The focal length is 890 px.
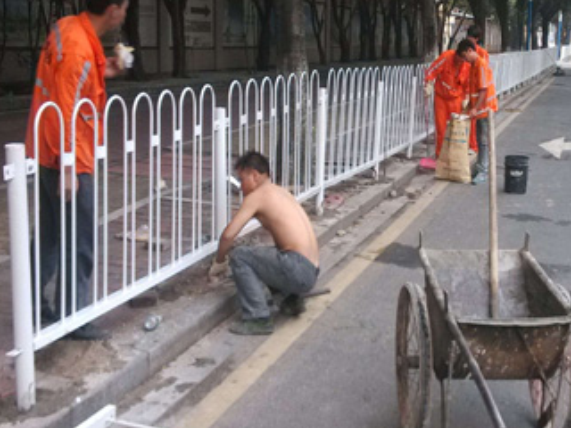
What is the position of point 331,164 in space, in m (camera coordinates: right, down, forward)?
(0.43, -0.46, 8.33)

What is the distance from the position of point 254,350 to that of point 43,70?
5.98 feet

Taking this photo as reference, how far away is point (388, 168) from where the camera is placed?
10.5m

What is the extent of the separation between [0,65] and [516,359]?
15894mm

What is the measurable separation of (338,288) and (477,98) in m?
4.86

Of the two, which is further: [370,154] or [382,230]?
[370,154]

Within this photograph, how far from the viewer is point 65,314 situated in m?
4.23

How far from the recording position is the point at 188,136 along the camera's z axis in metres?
12.1

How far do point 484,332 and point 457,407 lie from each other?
0.91m

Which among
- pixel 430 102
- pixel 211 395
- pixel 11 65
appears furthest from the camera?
pixel 11 65

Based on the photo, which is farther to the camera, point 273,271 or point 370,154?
point 370,154

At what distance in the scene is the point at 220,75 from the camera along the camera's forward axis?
25.2m

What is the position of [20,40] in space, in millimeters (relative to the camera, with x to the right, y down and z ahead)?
(-5548, -3668, 19312)

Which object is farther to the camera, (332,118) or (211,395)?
(332,118)

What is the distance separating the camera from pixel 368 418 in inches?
161

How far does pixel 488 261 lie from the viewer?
425 cm

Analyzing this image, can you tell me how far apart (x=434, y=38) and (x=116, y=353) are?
1271 centimetres

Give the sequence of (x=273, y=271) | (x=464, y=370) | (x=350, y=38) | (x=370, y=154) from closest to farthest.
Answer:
(x=464, y=370) → (x=273, y=271) → (x=370, y=154) → (x=350, y=38)

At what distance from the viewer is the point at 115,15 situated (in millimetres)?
4405

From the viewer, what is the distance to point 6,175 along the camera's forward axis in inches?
140

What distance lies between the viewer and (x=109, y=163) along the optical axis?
976 centimetres

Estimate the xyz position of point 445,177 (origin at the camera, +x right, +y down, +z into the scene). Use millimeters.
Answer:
(1869, -427, 10309)

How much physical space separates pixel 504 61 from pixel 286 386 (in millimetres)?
17531
